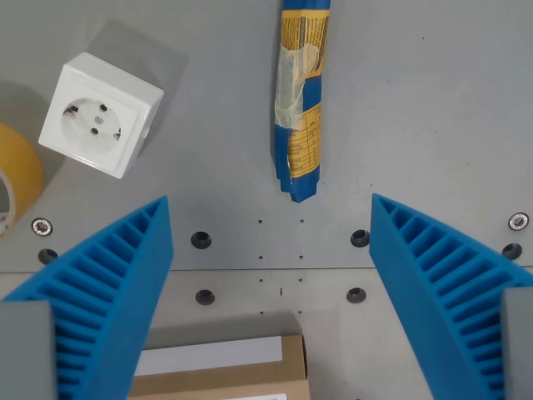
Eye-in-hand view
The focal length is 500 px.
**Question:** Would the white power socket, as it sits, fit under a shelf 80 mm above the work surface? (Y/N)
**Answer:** Y

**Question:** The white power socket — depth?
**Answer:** 360 mm or so.

